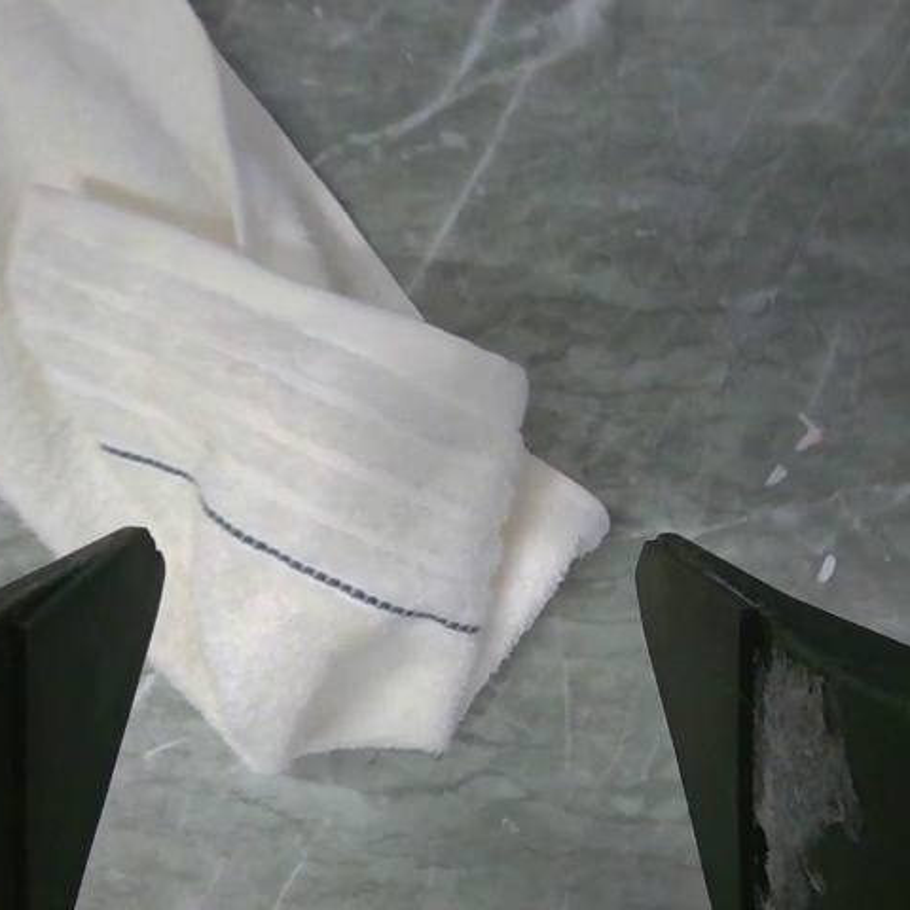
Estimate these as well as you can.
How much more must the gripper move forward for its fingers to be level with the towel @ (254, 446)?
In the pointing direction, the distance still to close between the jaws and the towel @ (254, 446) is 61 mm.

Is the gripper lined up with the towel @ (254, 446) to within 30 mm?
no

